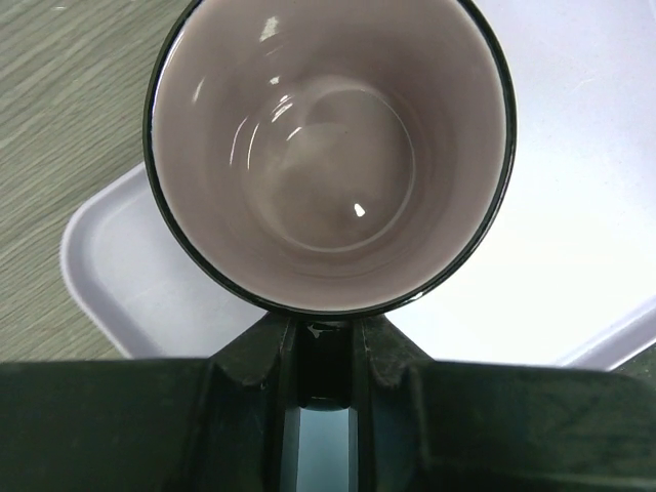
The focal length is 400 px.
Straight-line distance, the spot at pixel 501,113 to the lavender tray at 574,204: 14.1 cm.
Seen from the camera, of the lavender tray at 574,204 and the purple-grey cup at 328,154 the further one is the lavender tray.
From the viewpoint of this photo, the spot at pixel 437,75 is 11.1 cm away.
